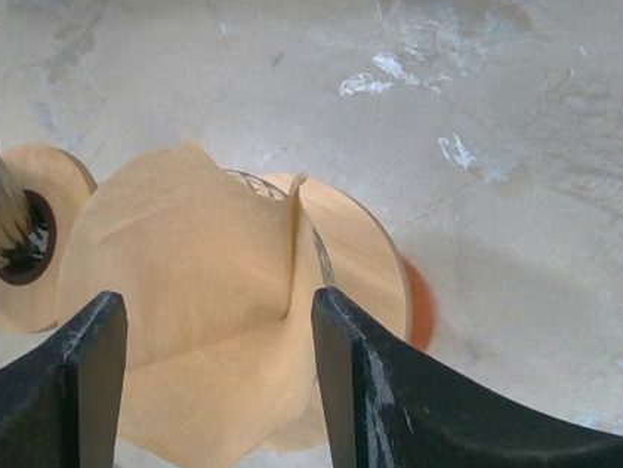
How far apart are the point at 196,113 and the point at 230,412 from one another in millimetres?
321

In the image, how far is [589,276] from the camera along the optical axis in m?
0.370

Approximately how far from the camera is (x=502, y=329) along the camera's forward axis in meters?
0.383

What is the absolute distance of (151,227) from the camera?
0.686 ft

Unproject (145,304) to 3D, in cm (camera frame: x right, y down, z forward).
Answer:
(-5.4, 2.3, 20.4)

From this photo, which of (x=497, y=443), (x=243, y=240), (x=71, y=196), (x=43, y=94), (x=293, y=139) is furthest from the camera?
(x=43, y=94)

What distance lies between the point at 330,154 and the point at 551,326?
166mm

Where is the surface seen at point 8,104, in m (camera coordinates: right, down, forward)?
(-0.270, -0.116, 0.541)

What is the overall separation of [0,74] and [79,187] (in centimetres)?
26.2

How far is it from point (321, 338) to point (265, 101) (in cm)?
33.2

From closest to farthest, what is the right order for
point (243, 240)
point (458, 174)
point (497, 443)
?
point (497, 443)
point (243, 240)
point (458, 174)

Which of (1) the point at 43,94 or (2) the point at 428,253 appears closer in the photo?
(2) the point at 428,253

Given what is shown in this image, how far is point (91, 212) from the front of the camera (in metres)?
0.220

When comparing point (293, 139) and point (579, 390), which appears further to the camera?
point (293, 139)

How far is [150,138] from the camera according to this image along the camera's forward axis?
0.482 meters

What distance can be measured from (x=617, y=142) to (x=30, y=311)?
1.138 ft

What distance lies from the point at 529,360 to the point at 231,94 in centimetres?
26.0

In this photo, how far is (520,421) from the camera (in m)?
0.078

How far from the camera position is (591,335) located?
14.46 inches

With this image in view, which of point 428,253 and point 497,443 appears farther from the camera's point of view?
point 428,253

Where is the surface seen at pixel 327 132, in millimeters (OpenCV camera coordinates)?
(9, -67, 431)

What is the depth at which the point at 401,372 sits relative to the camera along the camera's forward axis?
0.096 m

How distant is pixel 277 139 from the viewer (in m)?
0.443
